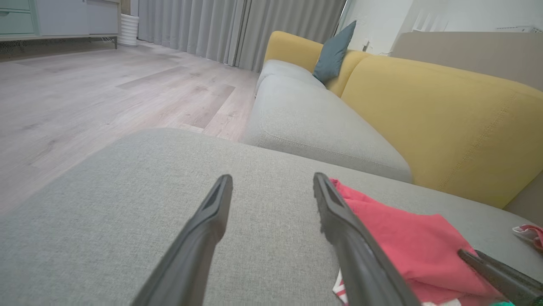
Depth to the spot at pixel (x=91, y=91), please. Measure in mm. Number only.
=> 1264
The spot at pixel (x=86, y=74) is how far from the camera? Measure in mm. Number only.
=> 1480
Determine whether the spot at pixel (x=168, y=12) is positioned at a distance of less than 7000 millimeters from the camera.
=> yes
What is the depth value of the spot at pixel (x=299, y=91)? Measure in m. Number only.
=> 1.091
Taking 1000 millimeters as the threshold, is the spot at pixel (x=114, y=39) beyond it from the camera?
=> yes
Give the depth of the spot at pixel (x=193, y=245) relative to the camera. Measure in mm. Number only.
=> 65
